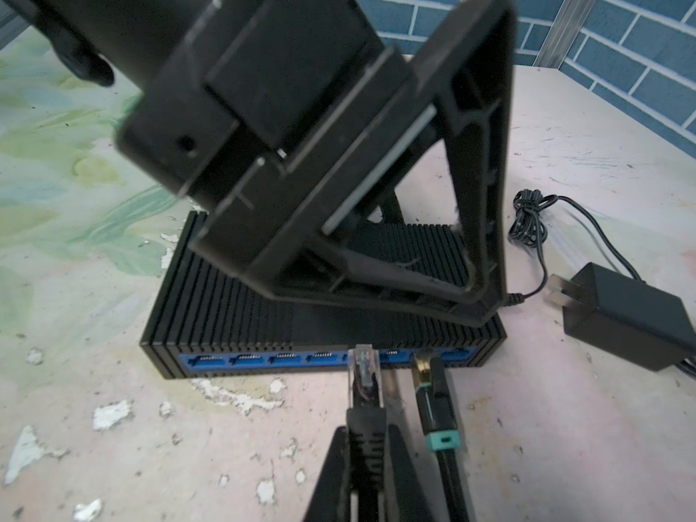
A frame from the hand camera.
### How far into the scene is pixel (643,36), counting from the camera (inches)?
16.2 in

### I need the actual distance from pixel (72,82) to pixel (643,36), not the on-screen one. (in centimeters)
68.7 cm

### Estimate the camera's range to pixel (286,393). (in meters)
0.123 m

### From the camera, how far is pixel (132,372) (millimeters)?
123 mm

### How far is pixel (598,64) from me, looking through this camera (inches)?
18.5 in

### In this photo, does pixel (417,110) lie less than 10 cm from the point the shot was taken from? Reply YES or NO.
YES

